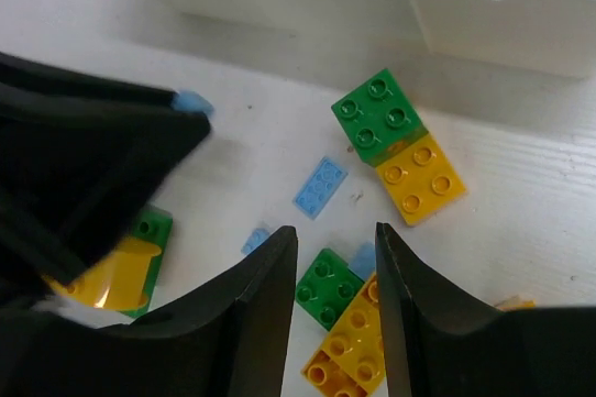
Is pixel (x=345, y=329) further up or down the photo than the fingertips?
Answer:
Pixel (x=345, y=329) is further down in the photo.
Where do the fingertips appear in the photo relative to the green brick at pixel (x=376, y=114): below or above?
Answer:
The fingertips appear below the green brick at pixel (x=376, y=114) in the photo.
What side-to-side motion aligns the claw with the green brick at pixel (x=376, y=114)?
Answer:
17 millimetres right, roughly.
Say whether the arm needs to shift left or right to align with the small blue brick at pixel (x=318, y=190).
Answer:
Easy: left.
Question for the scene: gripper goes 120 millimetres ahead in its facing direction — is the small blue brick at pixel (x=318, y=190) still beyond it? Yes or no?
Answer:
no
